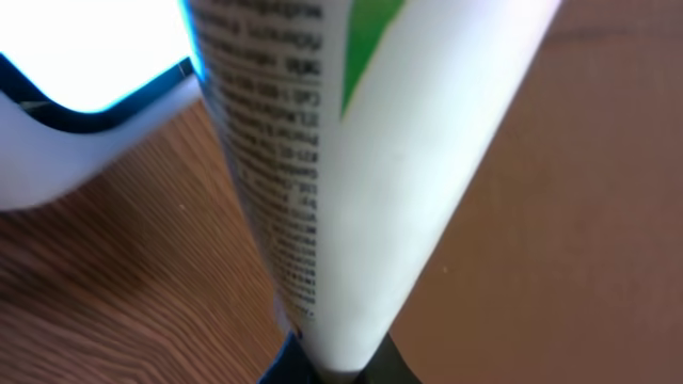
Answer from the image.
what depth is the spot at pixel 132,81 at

10.1 centimetres.

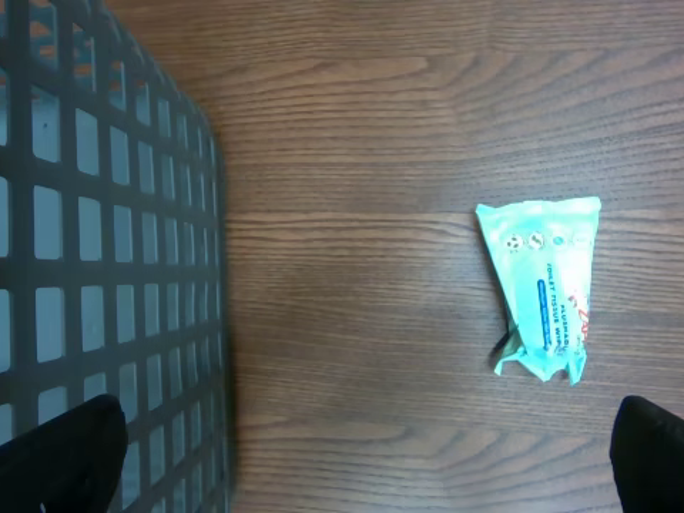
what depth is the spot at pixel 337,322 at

36.4 centimetres.

